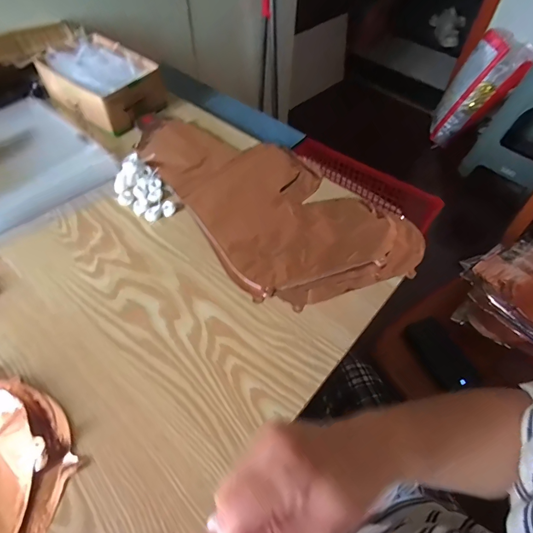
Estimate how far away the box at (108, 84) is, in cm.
63.3
